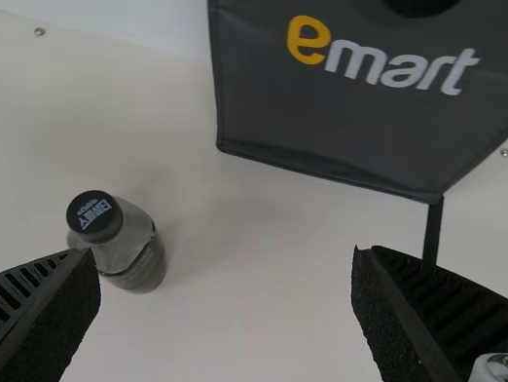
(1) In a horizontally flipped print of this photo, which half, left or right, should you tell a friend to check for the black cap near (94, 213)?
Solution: right
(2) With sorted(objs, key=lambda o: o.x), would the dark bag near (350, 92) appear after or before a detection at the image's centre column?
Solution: after
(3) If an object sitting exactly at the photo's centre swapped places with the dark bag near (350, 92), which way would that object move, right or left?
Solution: right
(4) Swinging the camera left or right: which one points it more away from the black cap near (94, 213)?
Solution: right
